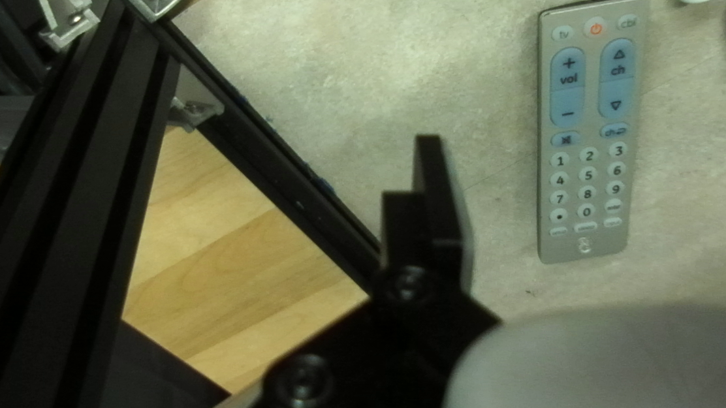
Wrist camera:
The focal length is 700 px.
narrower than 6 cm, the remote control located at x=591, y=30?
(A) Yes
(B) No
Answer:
(A) Yes
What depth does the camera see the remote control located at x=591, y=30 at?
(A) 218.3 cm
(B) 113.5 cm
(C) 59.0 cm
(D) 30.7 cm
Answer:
(D) 30.7 cm
